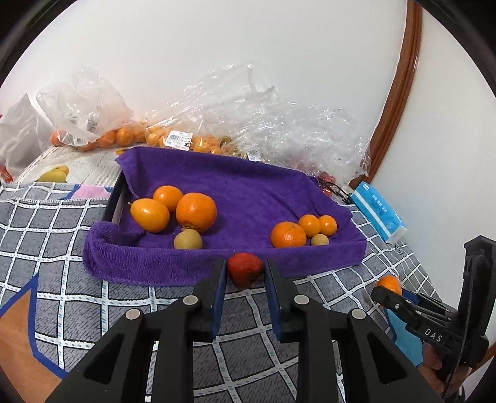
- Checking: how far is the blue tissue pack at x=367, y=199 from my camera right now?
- 387 millimeters
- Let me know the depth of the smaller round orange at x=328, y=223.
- 263 millimeters
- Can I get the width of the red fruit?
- 22 millimeters
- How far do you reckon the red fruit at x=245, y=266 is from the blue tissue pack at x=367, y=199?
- 409 millimeters
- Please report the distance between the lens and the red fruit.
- 112 millimeters
